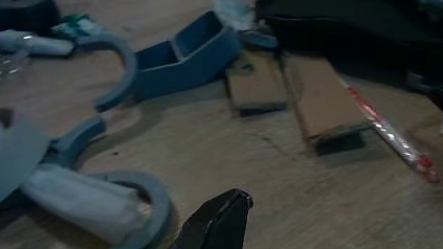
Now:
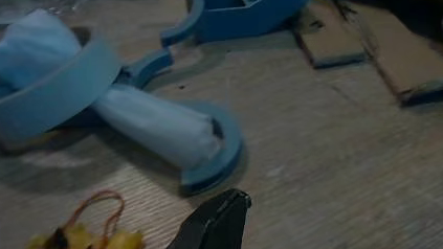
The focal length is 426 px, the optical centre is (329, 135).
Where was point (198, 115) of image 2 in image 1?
[122, 191]
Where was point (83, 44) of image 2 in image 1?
[6, 127]
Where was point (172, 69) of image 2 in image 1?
[106, 135]
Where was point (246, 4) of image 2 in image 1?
[179, 60]
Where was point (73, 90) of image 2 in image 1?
out of view
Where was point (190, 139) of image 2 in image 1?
[114, 217]
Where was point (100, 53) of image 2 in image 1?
[23, 136]
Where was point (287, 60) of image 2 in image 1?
[220, 112]
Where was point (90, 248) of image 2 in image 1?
out of view
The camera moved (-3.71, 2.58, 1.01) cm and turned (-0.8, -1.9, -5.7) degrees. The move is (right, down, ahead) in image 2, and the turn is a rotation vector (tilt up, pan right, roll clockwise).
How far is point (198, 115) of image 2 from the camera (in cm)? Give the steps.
Same point in image 1: (122, 191)
Lens distortion: small
With the camera's turn undone = (122, 191) rotated by (0.8, 1.9, 5.7) degrees = (135, 164)
Parallax in x = 135 - 198 = -63 px
Pixels from centre = 135 - 329 = -194 px
Depth = (focal length * move right - pixels from centre * move ahead) / parallax = (426 * (-3.71) - (-194) * 1.01) / (-63) = (-1580.46 - (-195.94)) / (-63) = -1384.52 / (-63) = 22.0 cm
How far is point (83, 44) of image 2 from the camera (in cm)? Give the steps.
Same point in image 1: (6, 127)
Lens distortion: small
With the camera's turn undone = (6, 127) rotated by (0.8, 1.9, 5.7) degrees = (30, 91)
Parallax in x = 30 - 83 = -53 px
Pixels from centre = 30 - 329 = -299 px
Depth = (focal length * move right - pixels from centre * move ahead) / parallax = (426 * (-3.71) - (-299) * 1.01) / (-53) = (-1580.46 - (-301.99)) / (-53) = -1278.47 / (-53) = 24.1 cm
